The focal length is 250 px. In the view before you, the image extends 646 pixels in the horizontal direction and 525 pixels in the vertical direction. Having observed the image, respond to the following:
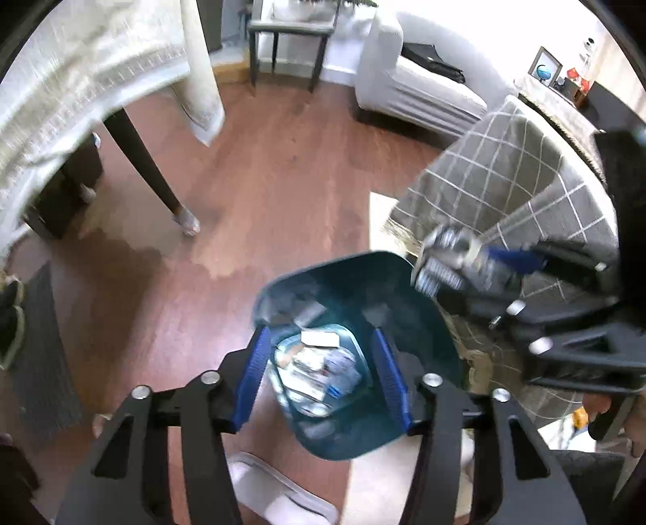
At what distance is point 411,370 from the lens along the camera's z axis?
0.272ft

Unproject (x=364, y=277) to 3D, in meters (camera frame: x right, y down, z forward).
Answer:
(0.068, 0.015, 0.383)

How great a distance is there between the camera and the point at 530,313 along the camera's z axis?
8.0cm

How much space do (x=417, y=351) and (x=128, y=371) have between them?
2.032 ft

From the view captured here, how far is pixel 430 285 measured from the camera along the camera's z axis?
0.433 feet

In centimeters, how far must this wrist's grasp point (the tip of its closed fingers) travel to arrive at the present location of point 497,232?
19.3

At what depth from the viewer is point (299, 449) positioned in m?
0.42

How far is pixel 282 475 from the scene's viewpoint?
1.235ft

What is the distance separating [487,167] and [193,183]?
0.79 meters

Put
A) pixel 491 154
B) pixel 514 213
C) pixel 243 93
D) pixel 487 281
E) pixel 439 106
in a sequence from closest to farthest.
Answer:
pixel 487 281, pixel 514 213, pixel 491 154, pixel 439 106, pixel 243 93

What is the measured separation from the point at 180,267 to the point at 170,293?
7.5 cm

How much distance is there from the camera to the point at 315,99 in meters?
1.10

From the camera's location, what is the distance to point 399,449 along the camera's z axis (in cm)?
43.8

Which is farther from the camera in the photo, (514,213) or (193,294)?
(193,294)

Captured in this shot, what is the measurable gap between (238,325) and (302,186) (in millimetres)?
468

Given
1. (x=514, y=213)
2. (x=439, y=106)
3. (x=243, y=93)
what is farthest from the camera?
(x=243, y=93)

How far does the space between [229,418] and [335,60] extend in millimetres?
1766

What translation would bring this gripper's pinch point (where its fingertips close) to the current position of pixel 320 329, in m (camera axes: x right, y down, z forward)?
(-0.001, 0.103, 0.411)

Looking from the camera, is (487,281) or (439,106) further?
(439,106)

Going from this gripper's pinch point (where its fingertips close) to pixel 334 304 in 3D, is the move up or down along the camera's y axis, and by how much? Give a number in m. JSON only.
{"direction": "down", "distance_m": 0.038}

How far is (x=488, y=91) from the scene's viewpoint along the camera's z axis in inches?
29.60

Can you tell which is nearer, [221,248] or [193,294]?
[193,294]

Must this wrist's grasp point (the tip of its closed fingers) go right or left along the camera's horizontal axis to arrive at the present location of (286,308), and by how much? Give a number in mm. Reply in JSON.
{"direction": "left", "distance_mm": 53}

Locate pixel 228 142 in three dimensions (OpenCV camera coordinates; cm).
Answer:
(-35.7, -47.9, 82.0)

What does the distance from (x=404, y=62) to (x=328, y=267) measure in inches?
42.14

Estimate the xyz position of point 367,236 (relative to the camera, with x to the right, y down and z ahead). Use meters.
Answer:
(0.133, -0.089, 0.708)

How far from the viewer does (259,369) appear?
97 mm
